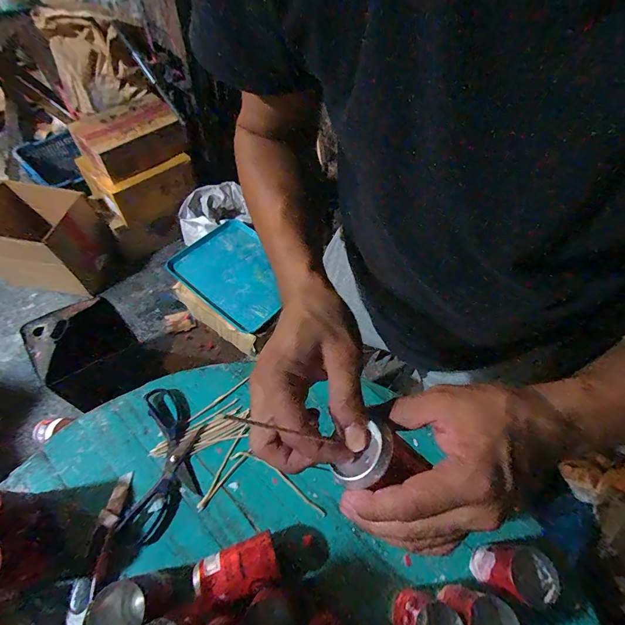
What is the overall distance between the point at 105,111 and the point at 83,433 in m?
1.355

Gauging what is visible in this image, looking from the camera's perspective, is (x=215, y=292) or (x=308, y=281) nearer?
(x=308, y=281)

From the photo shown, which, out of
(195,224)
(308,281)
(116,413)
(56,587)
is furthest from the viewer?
(195,224)

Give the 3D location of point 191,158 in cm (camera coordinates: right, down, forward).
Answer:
(-54.4, -69.4, 155.8)

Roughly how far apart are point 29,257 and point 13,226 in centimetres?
12.8

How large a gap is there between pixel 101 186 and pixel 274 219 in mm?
1361

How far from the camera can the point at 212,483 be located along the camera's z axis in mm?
485

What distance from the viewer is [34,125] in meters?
1.897

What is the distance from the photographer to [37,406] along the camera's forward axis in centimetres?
124.4

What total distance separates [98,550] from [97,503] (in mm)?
56

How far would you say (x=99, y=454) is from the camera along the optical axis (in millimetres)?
504

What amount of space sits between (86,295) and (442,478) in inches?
74.25

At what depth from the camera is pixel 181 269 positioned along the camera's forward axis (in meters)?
1.287

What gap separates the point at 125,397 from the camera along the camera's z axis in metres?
0.541

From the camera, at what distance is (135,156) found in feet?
4.329

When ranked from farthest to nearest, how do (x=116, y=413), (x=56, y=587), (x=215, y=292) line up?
(x=215, y=292)
(x=116, y=413)
(x=56, y=587)

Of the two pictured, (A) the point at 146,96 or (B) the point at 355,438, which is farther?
(A) the point at 146,96

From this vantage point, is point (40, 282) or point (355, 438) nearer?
point (355, 438)

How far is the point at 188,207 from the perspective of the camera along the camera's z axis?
1476 mm

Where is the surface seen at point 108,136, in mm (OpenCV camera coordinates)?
(-747, -644, 1268)

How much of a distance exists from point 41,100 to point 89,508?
2.341 meters

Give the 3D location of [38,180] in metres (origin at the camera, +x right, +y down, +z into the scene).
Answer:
(-1.361, -0.654, 1.723)

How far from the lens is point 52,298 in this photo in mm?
1573
